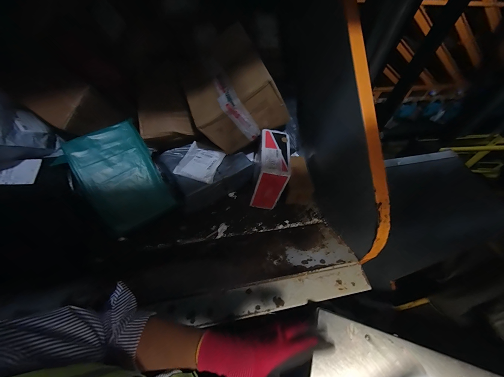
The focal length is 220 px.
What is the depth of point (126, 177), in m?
0.61
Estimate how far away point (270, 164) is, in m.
0.68
